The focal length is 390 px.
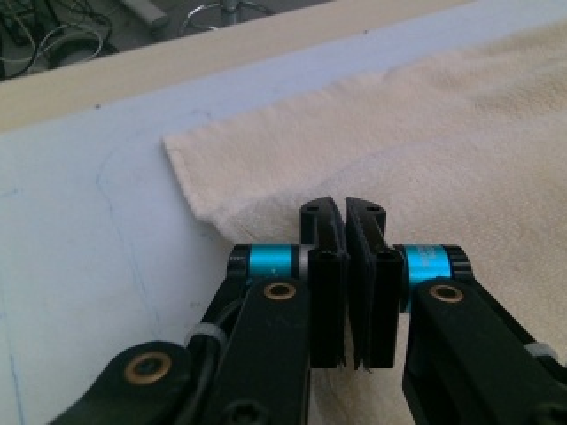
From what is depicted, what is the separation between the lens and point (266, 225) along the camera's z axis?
0.568 ft

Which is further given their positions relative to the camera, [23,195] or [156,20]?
[156,20]

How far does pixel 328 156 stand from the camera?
0.222 meters

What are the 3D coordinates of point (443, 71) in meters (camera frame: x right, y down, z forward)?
(0.115, -0.101, 0.270)

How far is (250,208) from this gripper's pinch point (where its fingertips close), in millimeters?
81

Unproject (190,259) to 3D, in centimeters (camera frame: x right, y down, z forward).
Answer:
(-4.4, 2.2, 18.5)

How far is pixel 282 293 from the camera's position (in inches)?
2.89

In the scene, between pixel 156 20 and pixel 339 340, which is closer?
pixel 339 340

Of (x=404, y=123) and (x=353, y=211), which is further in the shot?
(x=404, y=123)

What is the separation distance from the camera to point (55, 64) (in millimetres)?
1286

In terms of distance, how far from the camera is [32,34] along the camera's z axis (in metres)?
1.333

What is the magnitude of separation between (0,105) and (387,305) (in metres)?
0.280

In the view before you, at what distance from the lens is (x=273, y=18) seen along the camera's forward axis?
12.63 inches

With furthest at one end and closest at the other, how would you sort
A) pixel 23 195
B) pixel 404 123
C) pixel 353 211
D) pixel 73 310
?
pixel 404 123, pixel 23 195, pixel 73 310, pixel 353 211

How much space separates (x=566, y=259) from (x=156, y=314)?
18.6 cm

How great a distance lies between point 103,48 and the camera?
131.6 cm

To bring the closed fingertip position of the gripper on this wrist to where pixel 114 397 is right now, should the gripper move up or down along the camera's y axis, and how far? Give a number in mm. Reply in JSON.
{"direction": "down", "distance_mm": 17}

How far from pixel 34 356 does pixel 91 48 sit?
1.441 metres

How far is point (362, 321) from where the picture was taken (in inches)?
3.32

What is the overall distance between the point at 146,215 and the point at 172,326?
6.1 centimetres

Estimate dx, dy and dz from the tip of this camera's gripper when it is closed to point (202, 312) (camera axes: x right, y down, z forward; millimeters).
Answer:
(-50, 36, 57)

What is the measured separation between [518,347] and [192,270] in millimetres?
148

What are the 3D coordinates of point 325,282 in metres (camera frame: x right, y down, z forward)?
(0.009, 0.015, 0.082)

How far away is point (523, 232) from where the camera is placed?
0.172 metres

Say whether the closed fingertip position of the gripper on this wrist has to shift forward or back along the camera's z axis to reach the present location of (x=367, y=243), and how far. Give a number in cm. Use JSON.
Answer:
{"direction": "back", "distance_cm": 2.7}

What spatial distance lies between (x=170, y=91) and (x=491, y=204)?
0.658ft

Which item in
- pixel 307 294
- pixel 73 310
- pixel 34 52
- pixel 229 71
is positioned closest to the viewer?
pixel 307 294
